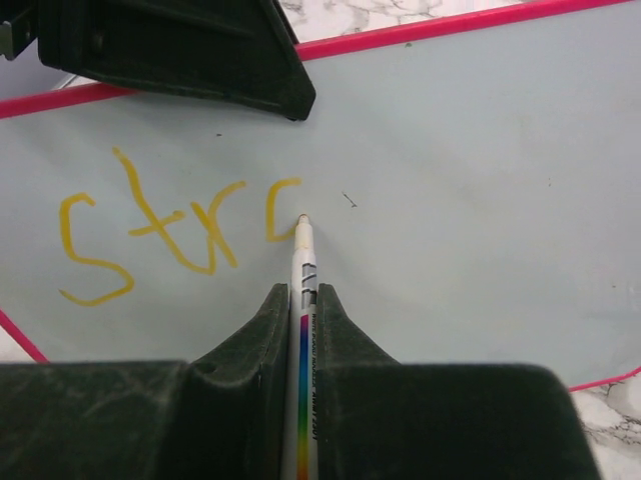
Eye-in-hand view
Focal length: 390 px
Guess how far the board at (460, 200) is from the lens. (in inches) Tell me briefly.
I'd estimate 7 inches.

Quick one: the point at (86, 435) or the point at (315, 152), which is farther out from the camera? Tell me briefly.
The point at (315, 152), I'd say.

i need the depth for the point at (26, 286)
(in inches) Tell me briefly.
I'd say 7 inches.

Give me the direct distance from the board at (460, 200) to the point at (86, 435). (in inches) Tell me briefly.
Looks like 7 inches.

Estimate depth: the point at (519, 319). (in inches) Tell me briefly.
It's roughly 10 inches from the lens.

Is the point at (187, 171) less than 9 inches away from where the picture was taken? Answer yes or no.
yes

